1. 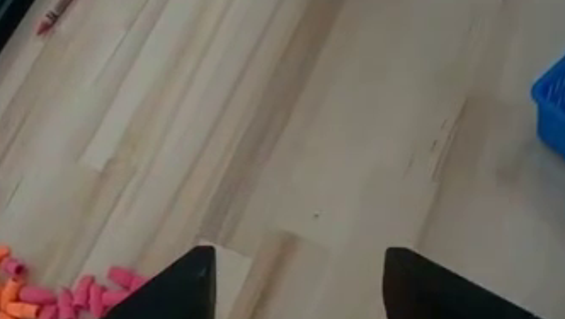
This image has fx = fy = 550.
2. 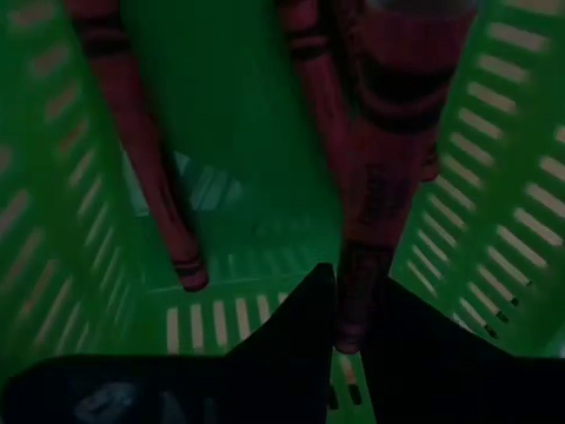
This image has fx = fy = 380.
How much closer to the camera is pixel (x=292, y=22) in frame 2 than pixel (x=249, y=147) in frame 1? 32.3cm
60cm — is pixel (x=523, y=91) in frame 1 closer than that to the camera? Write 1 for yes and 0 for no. 1
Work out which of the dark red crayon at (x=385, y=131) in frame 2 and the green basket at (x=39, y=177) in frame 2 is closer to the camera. the dark red crayon
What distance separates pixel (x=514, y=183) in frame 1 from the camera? approx. 35.7cm
